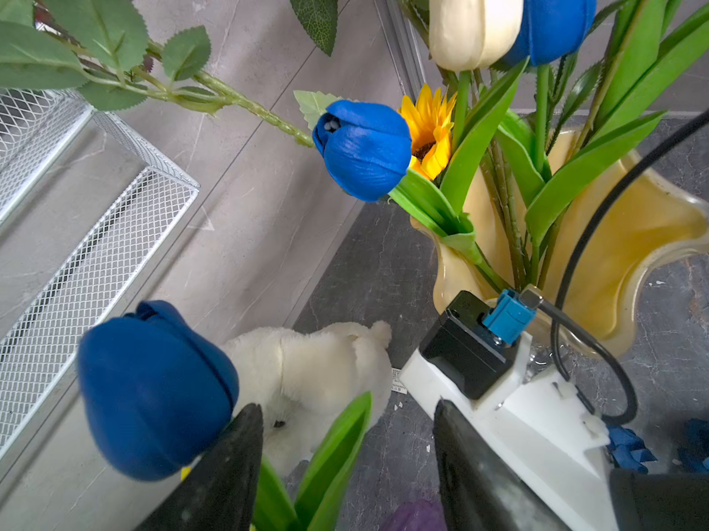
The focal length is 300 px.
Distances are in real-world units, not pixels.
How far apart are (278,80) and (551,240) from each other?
1.246 ft

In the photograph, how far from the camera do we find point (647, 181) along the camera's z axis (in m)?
0.15

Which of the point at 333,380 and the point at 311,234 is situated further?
the point at 311,234

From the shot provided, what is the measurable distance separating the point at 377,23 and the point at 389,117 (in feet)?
1.70

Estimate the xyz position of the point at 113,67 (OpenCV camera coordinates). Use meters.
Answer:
(-0.104, -0.080, 0.122)

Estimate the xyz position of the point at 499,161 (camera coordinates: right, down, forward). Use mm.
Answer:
(96, -66, 200)

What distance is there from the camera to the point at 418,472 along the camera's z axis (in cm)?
34.2

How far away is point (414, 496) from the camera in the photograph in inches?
13.16

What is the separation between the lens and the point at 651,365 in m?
0.30

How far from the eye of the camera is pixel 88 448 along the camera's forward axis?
360 millimetres

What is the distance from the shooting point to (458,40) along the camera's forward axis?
0.355 ft

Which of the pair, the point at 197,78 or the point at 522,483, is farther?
the point at 197,78

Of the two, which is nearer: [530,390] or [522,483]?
[522,483]

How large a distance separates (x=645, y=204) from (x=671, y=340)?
23.4 centimetres

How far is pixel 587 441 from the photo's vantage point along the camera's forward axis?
0.408 ft

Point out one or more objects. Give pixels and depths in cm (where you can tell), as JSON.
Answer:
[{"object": "dark-blue tulip bud", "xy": [151, 391]}, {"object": "yellow vase", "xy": [640, 238], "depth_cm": 16.0}]

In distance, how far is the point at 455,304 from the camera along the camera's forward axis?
144 millimetres
